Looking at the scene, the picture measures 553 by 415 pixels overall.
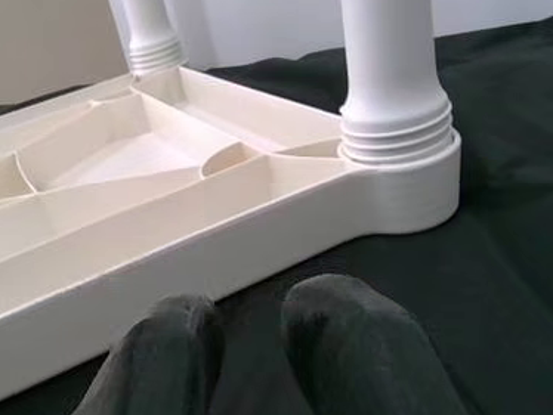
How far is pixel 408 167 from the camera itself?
0.243 m

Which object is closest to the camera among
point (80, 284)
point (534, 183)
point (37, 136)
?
point (80, 284)

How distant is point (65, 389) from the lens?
0.208 meters

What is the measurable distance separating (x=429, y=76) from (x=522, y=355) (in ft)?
0.363

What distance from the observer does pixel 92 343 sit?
0.209 metres

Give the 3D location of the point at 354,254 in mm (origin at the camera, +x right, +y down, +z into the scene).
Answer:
(31, 20, 251)

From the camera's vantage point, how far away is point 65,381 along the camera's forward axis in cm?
21.0

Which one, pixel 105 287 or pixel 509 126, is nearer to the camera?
pixel 105 287

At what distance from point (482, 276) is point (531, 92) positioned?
0.173 metres

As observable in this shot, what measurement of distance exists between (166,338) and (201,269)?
149 millimetres

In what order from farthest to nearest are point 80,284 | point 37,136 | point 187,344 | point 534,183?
point 37,136, point 534,183, point 80,284, point 187,344

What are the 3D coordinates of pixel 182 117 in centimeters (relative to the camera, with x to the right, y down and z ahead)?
(-6.1, -5.8, 38.3)

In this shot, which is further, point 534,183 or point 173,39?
point 173,39

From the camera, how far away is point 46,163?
383 millimetres

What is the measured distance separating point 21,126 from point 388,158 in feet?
0.900

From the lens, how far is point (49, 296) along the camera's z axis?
195 millimetres

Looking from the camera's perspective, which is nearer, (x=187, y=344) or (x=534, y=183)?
(x=187, y=344)

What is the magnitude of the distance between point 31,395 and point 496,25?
45.9cm

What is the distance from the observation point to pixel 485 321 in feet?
0.682

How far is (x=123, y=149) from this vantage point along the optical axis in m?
0.419

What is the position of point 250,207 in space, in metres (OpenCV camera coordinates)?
(-0.012, 0.000, 0.272)

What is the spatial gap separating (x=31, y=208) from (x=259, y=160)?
109 mm

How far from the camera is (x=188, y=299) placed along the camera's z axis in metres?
0.088
